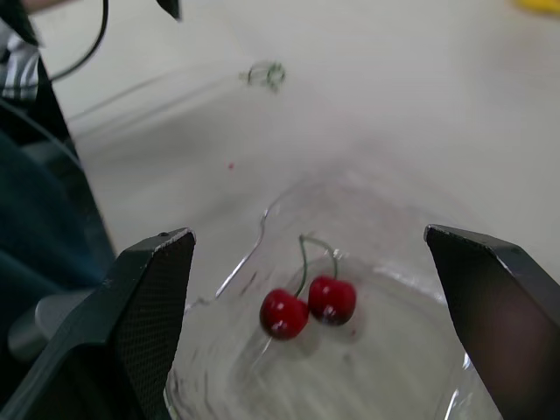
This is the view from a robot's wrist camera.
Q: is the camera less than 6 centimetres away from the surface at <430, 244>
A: no
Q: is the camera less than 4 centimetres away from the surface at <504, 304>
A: no
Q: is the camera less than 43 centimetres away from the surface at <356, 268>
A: yes
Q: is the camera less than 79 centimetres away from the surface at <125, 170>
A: yes
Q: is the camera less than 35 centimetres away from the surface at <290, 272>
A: yes
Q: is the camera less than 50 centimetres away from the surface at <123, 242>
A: yes
